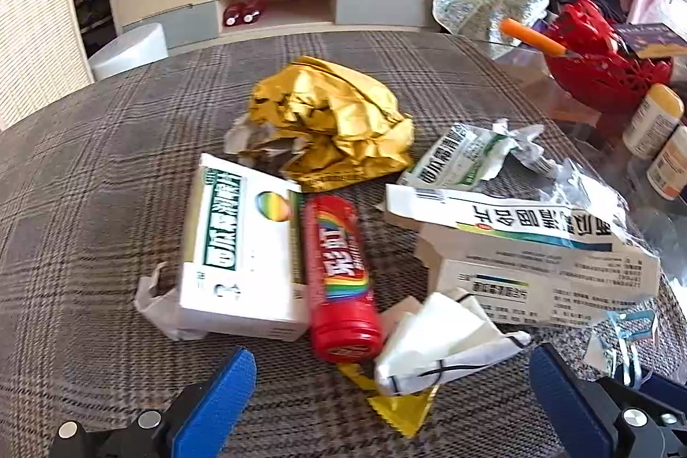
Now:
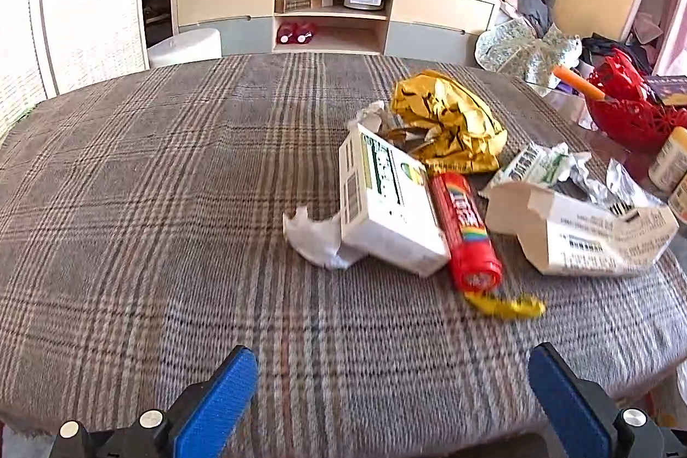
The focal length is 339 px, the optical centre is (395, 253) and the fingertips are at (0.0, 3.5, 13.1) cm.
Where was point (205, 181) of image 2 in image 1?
[88, 237]
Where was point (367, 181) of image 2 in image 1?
[190, 247]
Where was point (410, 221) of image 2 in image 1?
[246, 291]
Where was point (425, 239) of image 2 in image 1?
[268, 309]
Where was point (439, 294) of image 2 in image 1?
[308, 362]
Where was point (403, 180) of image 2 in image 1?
[251, 225]
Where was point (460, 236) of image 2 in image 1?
[324, 292]
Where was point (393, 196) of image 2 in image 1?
[226, 259]
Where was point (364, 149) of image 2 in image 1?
[202, 192]
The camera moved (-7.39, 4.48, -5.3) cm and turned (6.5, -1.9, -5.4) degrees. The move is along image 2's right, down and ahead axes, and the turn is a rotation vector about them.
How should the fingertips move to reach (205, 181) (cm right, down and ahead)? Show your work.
Same point in image 1: (88, 237)
Lens distortion: too large to triangulate
Depth ≈ 24.1 cm
Right of the camera ≈ -15.5 cm
Down from the camera ≈ -5.8 cm
Offset = (right, down, depth) - fingertips = (-15.5, -5.8, 24.1) - (0.0, 3.5, 13.1) = (-15.5, -9.3, 11.0) cm
Is that point where the fingertips would close? no
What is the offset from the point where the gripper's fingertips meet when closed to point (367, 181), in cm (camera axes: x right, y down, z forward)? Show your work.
Same point in image 1: (190, 247)
Lens distortion: too large to triangulate
Depth ≈ 18.9 cm
Right of the camera = (x - centre x) * depth / focal length = (367 - 395) * 18.9 / 339 = -1.6 cm
Down from the camera = (y - centre y) * depth / focal length = (181 - 253) * 18.9 / 339 = -4.0 cm
Offset = (right, down, depth) - fingertips = (-1.6, -4.0, 18.9) - (0.0, 3.5, 13.1) = (-1.6, -7.5, 5.8) cm
Is that point where the fingertips would close? no
